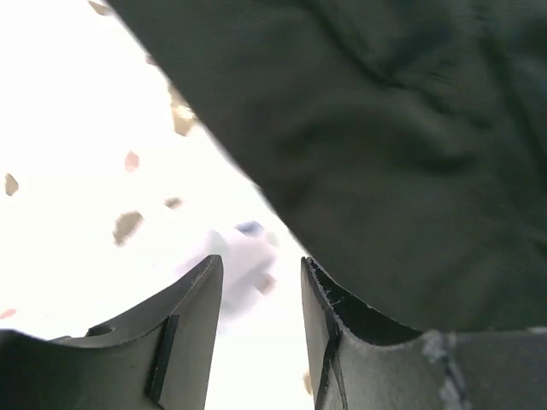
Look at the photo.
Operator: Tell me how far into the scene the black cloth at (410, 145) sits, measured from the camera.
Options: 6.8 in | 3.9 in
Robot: 6.8 in
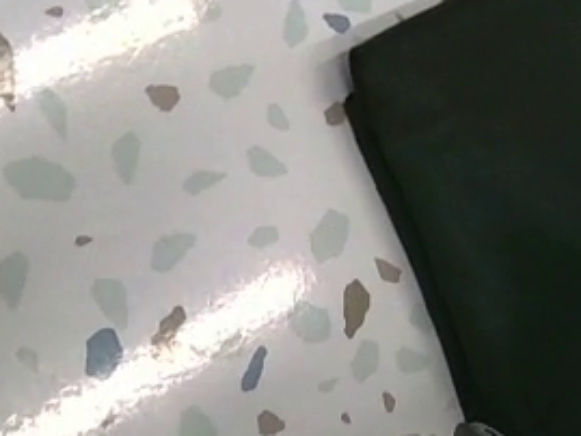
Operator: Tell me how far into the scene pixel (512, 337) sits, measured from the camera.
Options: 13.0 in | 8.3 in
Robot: 13.0 in
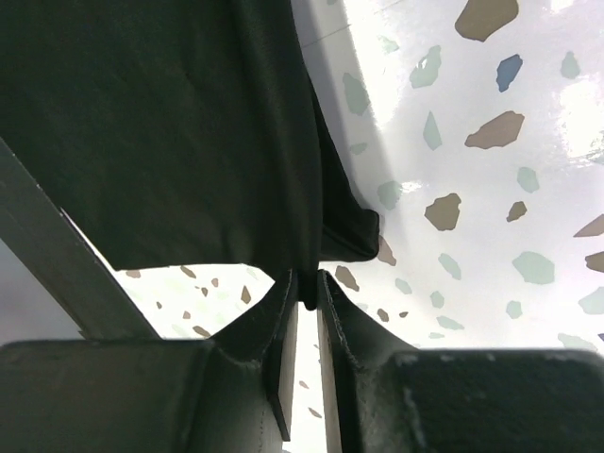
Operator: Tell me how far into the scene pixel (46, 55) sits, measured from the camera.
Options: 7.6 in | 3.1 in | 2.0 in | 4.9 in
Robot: 7.6 in
